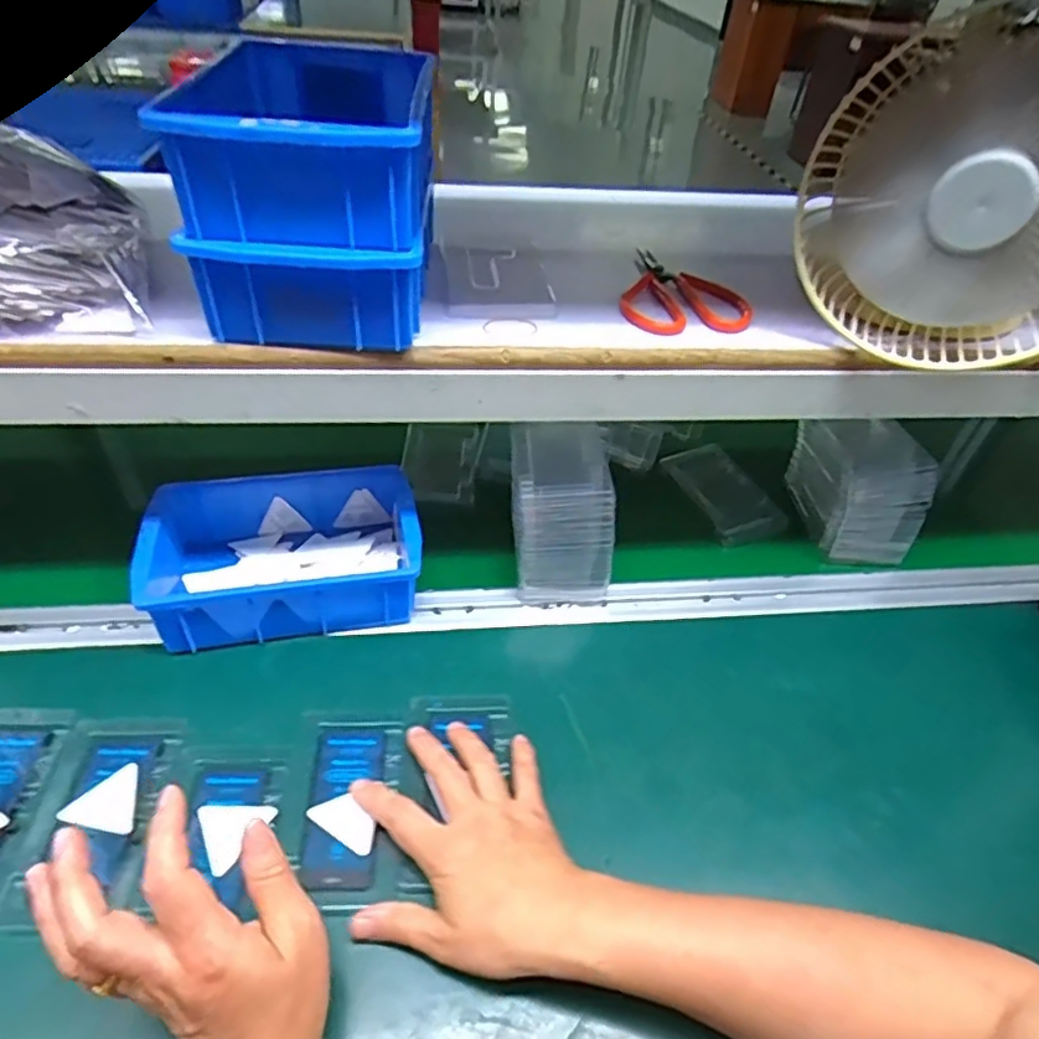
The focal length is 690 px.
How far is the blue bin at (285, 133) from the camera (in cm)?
42.5
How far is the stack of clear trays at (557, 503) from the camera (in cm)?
58.5
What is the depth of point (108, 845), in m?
0.427
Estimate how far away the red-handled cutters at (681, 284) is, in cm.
50.8
